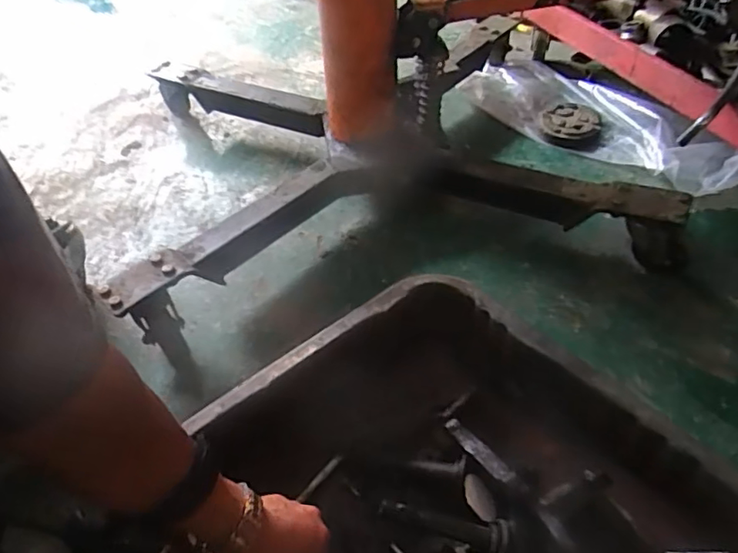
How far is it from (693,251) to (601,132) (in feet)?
1.038

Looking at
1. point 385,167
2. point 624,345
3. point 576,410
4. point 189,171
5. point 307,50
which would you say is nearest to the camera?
point 576,410

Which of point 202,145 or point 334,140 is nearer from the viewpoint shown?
point 334,140

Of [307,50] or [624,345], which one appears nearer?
[624,345]

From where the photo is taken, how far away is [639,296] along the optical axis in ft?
2.459

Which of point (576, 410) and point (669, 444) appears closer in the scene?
point (669, 444)

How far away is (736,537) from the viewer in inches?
21.20

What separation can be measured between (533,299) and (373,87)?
395 millimetres

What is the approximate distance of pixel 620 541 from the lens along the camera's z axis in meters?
0.513

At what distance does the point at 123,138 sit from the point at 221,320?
1.898ft

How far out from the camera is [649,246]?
2.392 feet

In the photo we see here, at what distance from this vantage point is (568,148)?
1001mm

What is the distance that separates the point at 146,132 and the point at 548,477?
3.285 feet

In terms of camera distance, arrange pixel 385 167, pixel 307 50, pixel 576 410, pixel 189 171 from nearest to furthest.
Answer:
pixel 576 410, pixel 385 167, pixel 189 171, pixel 307 50

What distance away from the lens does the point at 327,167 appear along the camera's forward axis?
2.815 ft

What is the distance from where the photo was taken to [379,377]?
665 mm

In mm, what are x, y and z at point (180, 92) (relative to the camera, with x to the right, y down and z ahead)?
(-394, -386, 1169)

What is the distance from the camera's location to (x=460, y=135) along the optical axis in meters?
1.078

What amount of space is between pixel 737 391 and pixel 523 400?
255 mm

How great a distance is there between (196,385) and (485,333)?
376 millimetres

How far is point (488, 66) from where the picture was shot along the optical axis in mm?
1157

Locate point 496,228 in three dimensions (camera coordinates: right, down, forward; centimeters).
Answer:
(19.1, -7.2, 83.8)

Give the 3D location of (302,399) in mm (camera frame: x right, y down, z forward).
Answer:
(-77, 142, 645)
